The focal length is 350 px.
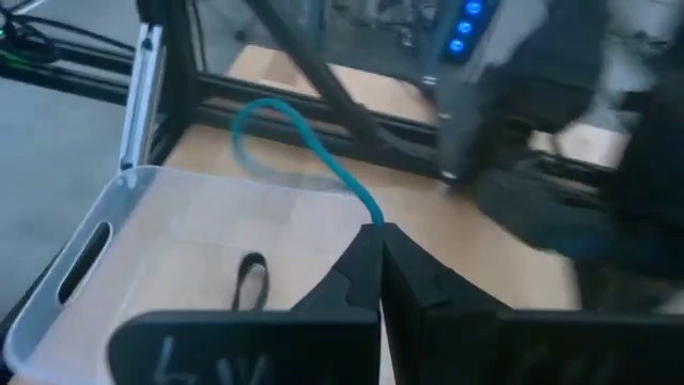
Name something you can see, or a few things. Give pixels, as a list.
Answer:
- clear bin (139, 266)
- teal rubber band (330, 163)

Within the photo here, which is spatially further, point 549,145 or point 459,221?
point 549,145

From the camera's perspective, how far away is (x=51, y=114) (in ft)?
1.200

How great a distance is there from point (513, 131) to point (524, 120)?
0.022 meters

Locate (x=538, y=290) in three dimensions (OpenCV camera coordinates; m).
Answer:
(0.190, 0.094, 0.329)

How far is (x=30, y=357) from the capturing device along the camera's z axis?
0.754 ft

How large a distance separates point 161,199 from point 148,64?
0.416 ft

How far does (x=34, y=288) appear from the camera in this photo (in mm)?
256

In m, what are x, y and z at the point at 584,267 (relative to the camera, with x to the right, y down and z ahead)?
(0.140, 0.044, 0.197)

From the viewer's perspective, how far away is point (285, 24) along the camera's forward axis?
0.290 meters

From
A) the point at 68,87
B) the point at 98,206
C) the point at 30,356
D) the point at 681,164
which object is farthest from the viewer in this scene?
the point at 68,87

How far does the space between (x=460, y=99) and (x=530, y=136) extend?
13.7 centimetres

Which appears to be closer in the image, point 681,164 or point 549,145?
point 681,164

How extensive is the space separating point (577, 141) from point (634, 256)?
0.392 metres

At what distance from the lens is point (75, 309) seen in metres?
0.253

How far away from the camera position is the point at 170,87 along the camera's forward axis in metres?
0.362

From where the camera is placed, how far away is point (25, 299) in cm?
24.9

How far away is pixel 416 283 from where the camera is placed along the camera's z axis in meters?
0.070
